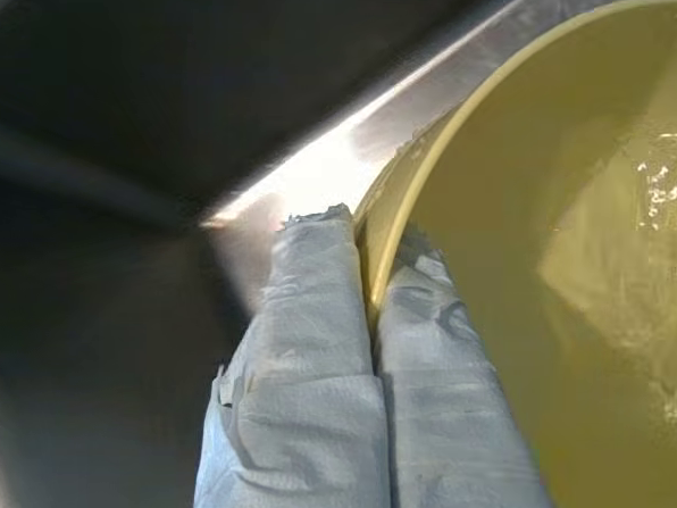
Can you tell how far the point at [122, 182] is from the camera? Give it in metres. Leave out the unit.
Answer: 0.372
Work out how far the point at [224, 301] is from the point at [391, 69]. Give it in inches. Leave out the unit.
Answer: 6.3
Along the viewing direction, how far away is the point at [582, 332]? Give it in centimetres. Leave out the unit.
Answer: 18.9
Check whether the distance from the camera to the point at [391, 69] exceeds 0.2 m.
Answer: Yes.
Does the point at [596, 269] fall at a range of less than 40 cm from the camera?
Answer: Yes.
